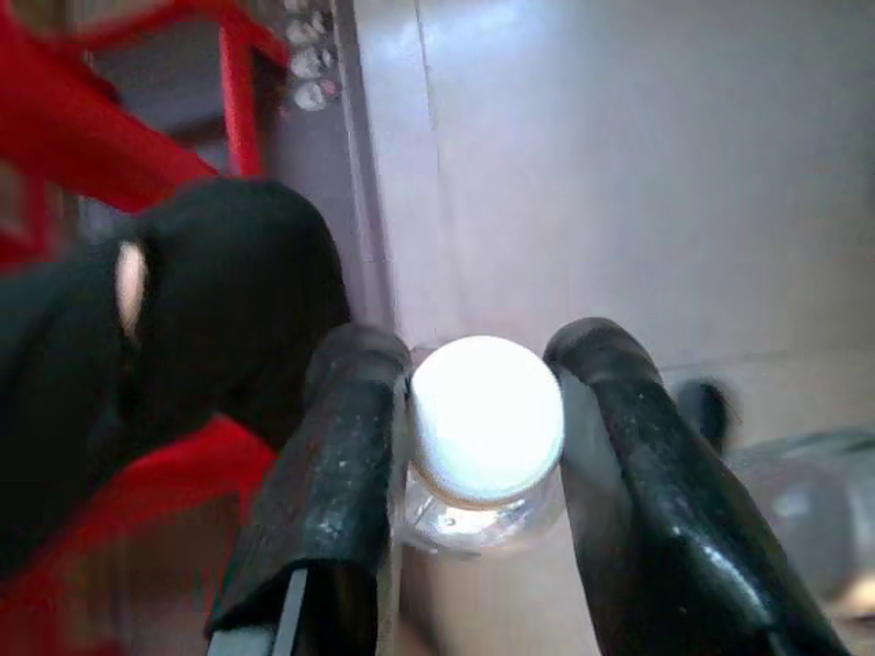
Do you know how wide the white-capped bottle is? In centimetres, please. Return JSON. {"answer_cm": 2.2}
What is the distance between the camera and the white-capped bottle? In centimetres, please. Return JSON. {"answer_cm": 8.6}
